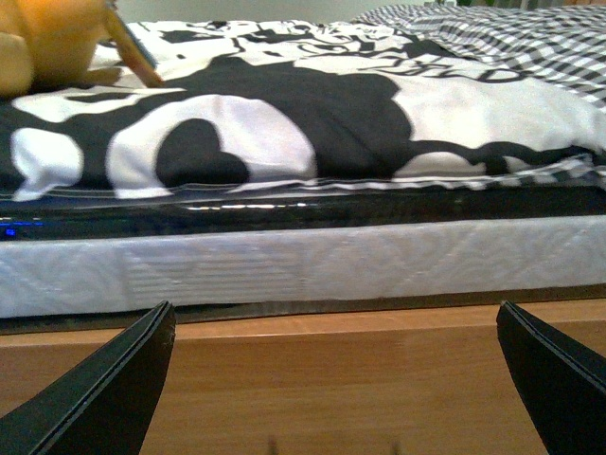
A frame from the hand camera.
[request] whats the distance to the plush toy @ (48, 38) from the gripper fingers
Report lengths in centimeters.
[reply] around 33.7cm
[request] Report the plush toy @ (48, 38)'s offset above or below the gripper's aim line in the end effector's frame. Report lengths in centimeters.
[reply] up by 5.4cm
